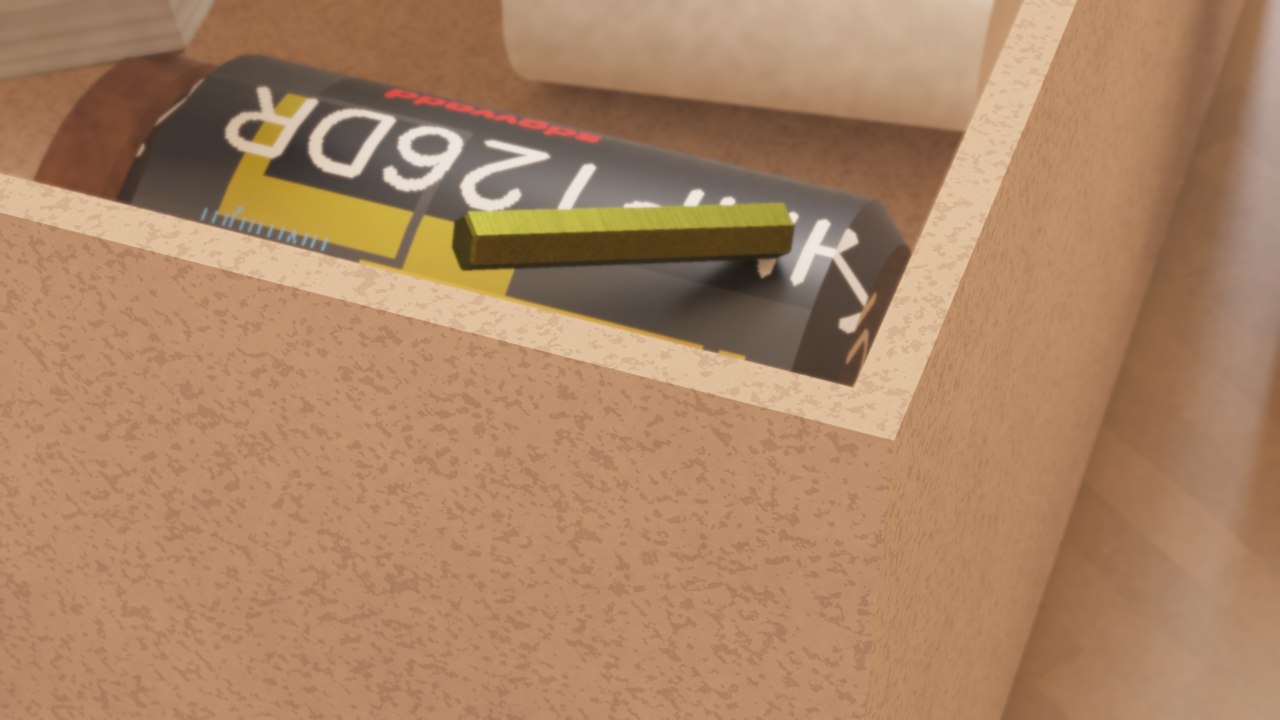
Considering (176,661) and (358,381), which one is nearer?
(358,381)

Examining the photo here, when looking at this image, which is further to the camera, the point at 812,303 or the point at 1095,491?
the point at 1095,491

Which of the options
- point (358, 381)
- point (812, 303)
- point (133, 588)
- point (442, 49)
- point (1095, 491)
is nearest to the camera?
point (358, 381)

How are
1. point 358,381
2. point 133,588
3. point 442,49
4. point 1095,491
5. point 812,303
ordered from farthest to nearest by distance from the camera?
1. point 442,49
2. point 1095,491
3. point 812,303
4. point 133,588
5. point 358,381

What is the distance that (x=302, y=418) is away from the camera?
0.997 ft

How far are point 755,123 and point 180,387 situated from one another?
0.951 feet

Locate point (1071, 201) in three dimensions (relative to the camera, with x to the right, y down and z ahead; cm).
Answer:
(5.8, -2.1, 37.9)

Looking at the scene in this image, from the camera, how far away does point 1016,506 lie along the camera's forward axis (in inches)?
16.08

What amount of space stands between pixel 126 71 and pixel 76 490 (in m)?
0.15

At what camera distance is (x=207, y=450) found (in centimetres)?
31.3

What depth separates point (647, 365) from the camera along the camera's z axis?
28.3 cm

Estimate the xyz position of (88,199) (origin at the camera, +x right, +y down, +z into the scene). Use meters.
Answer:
(-0.059, -0.017, 0.301)

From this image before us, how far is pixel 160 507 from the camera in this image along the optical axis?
12.70 inches

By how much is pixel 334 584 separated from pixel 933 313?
0.257 feet

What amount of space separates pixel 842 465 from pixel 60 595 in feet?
0.36

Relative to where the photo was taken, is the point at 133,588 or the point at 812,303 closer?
the point at 133,588

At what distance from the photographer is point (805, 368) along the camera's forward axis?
41.9 cm

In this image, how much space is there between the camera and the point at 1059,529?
0.49 m

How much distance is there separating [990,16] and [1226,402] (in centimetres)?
8.6

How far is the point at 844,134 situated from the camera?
580 mm

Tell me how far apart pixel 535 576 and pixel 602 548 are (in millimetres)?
11

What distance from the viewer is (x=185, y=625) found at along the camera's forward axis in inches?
13.22

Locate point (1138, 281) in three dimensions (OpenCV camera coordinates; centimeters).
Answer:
(9.3, -1.5, 52.7)
